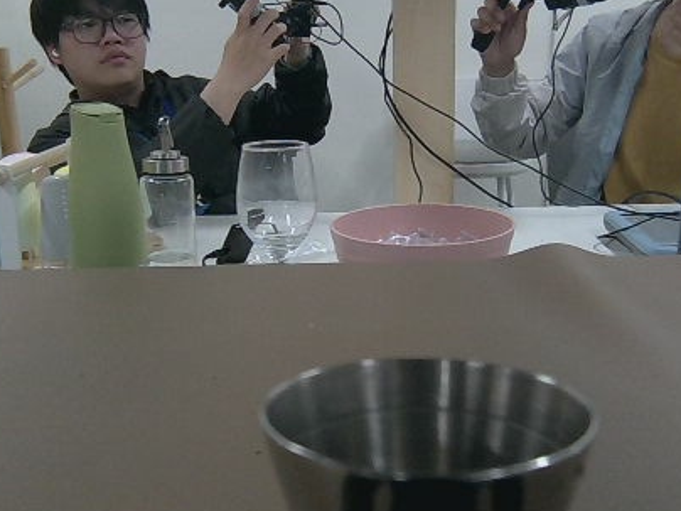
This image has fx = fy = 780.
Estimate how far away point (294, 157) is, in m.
0.72
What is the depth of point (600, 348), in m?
0.48
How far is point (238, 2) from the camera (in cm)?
135.1
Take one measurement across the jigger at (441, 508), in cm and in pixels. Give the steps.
Actual size ≈ 6.6 cm
Endpoints: (289, 508), (565, 508)
Apparent size = 565 - 289 = 276 px
